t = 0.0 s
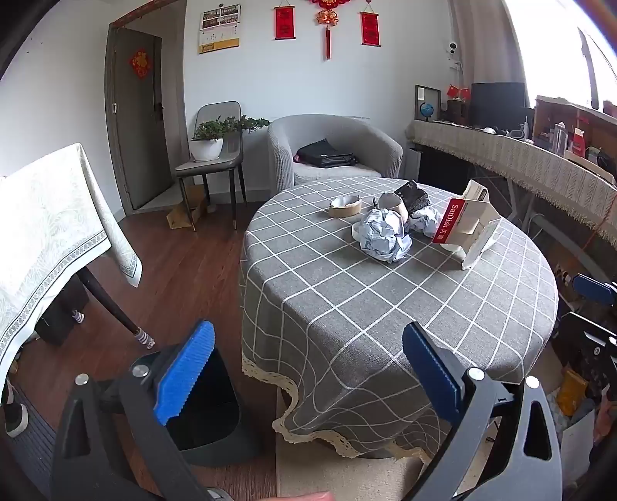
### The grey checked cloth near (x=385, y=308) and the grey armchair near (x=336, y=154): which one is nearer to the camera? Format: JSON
{"value": "grey checked cloth"}

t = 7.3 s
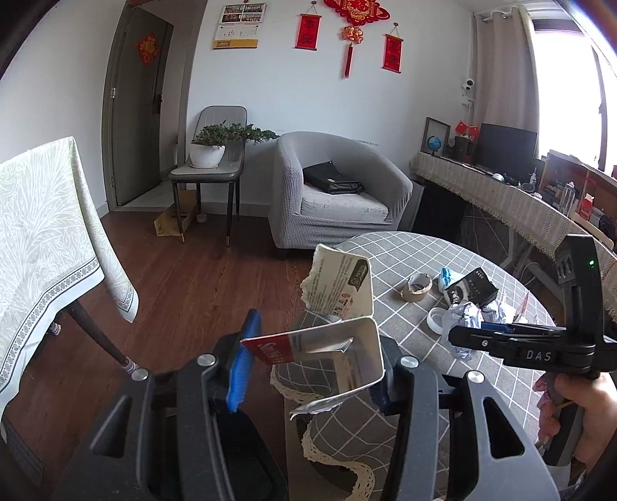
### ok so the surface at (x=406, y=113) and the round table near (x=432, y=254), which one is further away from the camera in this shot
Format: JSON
{"value": "surface at (x=406, y=113)"}

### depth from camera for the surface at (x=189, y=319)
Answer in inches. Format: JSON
{"value_in": 32.9}

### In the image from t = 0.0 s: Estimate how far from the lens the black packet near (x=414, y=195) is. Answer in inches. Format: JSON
{"value_in": 11.1}

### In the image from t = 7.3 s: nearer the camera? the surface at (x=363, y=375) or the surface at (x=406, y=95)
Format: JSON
{"value": "surface at (x=363, y=375)"}

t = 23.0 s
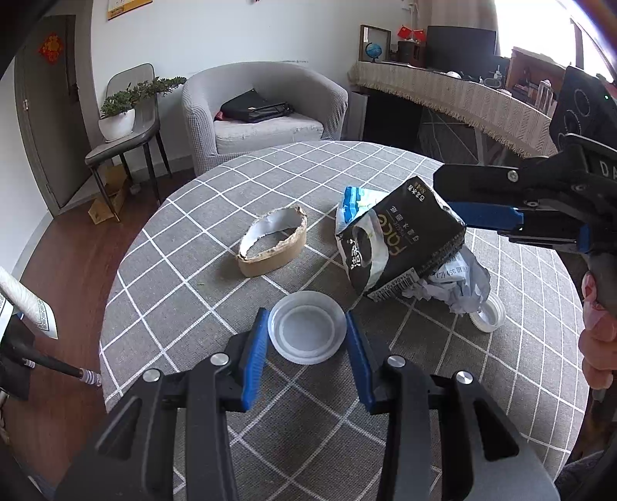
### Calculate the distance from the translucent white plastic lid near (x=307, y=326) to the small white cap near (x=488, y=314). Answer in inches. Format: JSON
{"value_in": 5.1}

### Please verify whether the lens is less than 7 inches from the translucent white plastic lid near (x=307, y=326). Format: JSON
{"value": true}

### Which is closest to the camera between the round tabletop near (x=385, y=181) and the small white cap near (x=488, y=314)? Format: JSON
{"value": "small white cap"}

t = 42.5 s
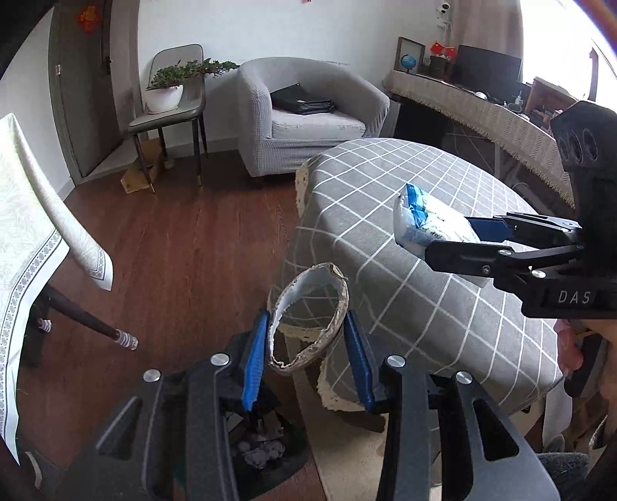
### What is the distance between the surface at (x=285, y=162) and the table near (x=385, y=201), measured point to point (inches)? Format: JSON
{"value_in": 35.4}

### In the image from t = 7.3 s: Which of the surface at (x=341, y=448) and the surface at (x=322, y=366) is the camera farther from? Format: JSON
{"value": "surface at (x=322, y=366)"}

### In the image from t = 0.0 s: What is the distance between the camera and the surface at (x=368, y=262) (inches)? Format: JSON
{"value_in": 9.5}

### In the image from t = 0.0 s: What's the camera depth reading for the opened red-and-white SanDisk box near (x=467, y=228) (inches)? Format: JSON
{"value_in": 8.9}

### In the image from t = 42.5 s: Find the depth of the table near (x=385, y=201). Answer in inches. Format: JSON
{"value_in": 9.6}

